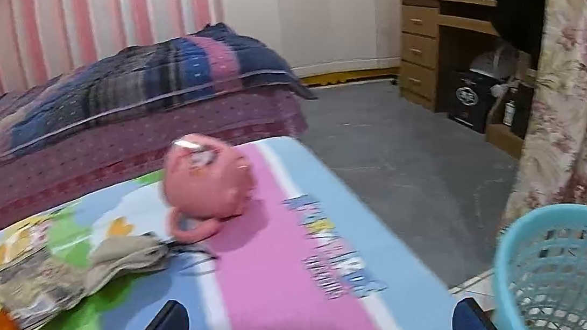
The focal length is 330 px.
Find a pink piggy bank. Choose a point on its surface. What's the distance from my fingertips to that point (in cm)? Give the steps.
Where the fingertips would meet: at (317, 298), depth ≈ 13.1 cm
Pink piggy bank: at (209, 187), depth ≈ 28.0 cm
Forward = object depth - fingertip depth = 28.0 - 13.1 = 14.9 cm
Right of the fingertips ≈ -9.5 cm
Down from the fingertips ≈ -5.6 cm
Total distance = √(forward² + right² + down²) = √(14.9² + (-9.5)² + (-5.6)²) = 18.5 cm
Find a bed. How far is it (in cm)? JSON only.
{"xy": [104, 112], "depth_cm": 83.1}
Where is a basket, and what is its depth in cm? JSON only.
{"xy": [550, 219], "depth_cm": 27.2}
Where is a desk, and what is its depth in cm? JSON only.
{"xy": [443, 42], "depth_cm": 164.0}
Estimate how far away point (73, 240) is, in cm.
29.3
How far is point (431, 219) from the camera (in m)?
1.083
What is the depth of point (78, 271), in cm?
25.4
